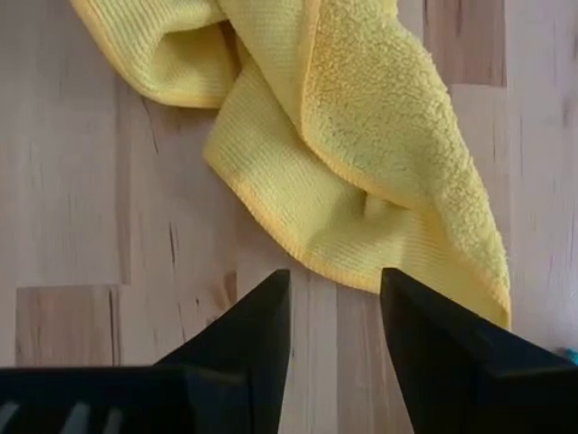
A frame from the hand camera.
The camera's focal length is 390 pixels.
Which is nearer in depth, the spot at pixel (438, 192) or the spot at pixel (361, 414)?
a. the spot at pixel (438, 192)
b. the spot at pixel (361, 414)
a
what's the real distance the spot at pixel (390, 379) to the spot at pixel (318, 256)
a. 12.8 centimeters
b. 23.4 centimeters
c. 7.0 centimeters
c
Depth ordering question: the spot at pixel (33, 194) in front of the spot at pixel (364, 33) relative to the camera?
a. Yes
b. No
b
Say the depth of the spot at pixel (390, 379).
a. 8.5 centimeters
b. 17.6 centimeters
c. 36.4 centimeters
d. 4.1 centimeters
b
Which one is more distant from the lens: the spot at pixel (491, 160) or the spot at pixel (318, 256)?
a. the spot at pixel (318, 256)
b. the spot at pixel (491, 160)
b
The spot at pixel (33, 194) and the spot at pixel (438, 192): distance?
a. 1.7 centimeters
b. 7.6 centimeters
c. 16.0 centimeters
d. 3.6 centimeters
c
